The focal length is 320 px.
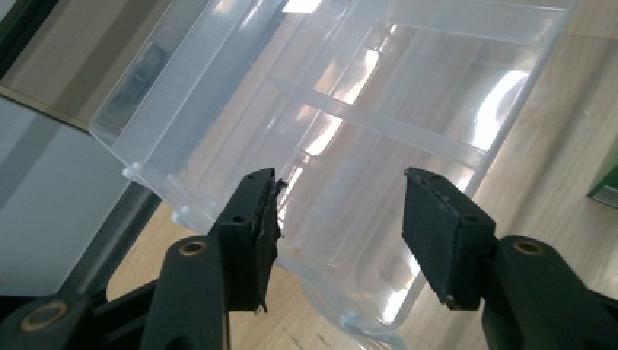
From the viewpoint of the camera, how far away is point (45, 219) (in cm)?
118.5

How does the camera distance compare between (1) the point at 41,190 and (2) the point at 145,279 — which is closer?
(2) the point at 145,279

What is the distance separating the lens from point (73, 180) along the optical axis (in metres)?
1.201

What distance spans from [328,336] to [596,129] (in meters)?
0.287

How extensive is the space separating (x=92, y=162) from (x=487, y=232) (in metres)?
1.455

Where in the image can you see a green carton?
[605, 178]

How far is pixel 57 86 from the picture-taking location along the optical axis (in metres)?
1.077

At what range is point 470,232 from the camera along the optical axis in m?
0.071

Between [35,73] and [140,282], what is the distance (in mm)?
1016

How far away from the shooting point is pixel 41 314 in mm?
51

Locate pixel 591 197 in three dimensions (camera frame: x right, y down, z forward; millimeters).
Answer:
(214, 17, 238)

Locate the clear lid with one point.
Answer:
(349, 94)

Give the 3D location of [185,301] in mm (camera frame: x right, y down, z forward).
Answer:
(-21, 22, 54)

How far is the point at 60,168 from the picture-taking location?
1.152 meters

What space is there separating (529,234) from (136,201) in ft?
4.899

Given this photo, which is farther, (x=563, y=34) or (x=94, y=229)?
(x=94, y=229)

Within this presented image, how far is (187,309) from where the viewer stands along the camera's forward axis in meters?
0.052

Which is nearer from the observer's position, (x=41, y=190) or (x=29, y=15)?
(x=29, y=15)

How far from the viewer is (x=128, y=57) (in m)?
1.204
